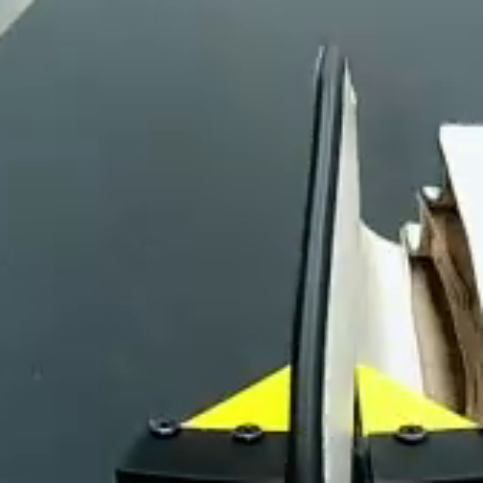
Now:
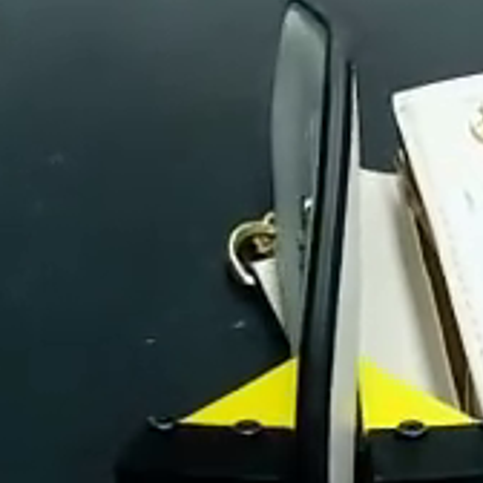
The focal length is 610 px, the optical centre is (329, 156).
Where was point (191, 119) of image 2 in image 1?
[272, 220]
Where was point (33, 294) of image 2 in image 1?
[129, 371]
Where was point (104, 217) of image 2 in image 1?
[194, 307]
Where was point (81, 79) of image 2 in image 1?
[175, 172]
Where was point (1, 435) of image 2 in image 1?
out of view
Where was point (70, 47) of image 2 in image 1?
[165, 138]
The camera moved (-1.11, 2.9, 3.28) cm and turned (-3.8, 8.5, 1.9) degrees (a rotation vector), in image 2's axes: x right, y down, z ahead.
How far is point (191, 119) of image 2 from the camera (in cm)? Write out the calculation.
In image 1: (272, 220)
Lens distortion: small
Corrected for the turn = (272, 220) rotated by (3.8, -8.5, -1.9) degrees = (181, 184)
Disparity in y = 184 - 119 = 65 px
Pixels from centre = 184 - 156 = 28 px
Depth = (focal length * move down - pixels from centre * move ahead) / disparity = (610 * 2.9 - 28 * 3.28) / 65 = (1769 - 91.84) / 65 = 1677.16 / 65 = 25.8 cm
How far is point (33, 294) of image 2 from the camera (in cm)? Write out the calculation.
In image 1: (129, 371)
Lens distortion: too large to triangulate
Estimated depth ≈ 18.8 cm
